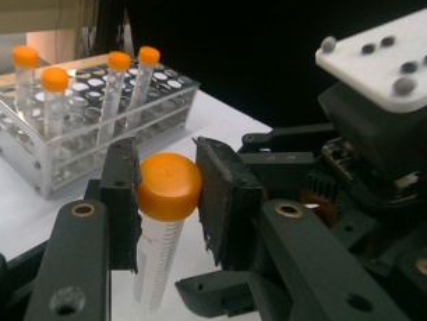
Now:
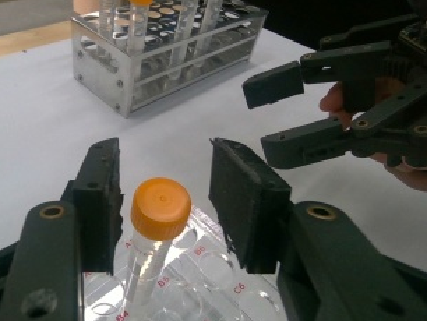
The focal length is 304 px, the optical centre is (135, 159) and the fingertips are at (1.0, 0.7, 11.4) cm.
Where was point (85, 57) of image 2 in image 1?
[3, 132]
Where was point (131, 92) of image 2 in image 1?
[50, 175]
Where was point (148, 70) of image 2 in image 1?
[71, 149]
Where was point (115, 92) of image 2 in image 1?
[34, 173]
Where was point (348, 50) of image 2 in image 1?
[271, 158]
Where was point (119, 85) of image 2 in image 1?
[37, 167]
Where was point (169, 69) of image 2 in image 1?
[97, 145]
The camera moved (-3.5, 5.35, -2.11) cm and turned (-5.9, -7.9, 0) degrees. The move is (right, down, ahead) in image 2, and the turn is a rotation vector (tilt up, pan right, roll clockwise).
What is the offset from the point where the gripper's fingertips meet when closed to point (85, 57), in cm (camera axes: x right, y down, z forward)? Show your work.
Same point in image 1: (3, 132)
Lens distortion: small
Without the rotation = (3, 132) rotated by (5.9, 7.9, 0) degrees = (49, 102)
Parallax in y = 102 - 57 = 45 px
Pixels from centre = 102 - 159 = -57 px
Depth = (focal length × move down - pixels from centre × move ahead) / parallax = (304 × 5.35 - (-57) × (-2.11)) / 45 = (1626.4 - 120.27) / 45 = 1506.13 / 45 = 33.5 cm
Right of the camera = (x - centre x) × depth / focal length = (85 - 135) × 33.5 / 304 = -5.5 cm
Down from the camera = (y - centre y) × depth / focal length = (57 - 159) × 33.5 / 304 = -11.2 cm
From the fingertips = (right, down, depth) - fingertips = (-5.5, -11.2, 33.5) - (1.0, 0.7, 11.4) = (-6.5, -11.9, 22.1) cm
Is that point where the fingertips would close? no
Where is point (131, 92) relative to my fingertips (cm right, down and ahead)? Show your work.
Same point in image 1: (50, 175)
Lens distortion: small
Without the rotation = (50, 175) rotated by (5.9, 7.9, 0) degrees = (94, 144)
Parallax in y = 144 - 92 = 52 px
Pixels from centre = 144 - 159 = -15 px
Depth = (focal length × move down - pixels from centre × move ahead) / parallax = (304 × 5.35 - (-15) × (-2.11)) / 52 = (1626.4 - 31.65) / 52 = 1594.75 / 52 = 30.7 cm
Right of the camera = (x - centre x) × depth / focal length = (131 - 135) × 30.7 / 304 = -0.4 cm
Down from the camera = (y - centre y) × depth / focal length = (92 - 159) × 30.7 / 304 = -6.8 cm
From the fingertips = (right, down, depth) - fingertips = (-0.4, -6.8, 30.7) - (1.0, 0.7, 11.4) = (-1.4, -7.5, 19.3) cm
Is that point where the fingertips would close? no
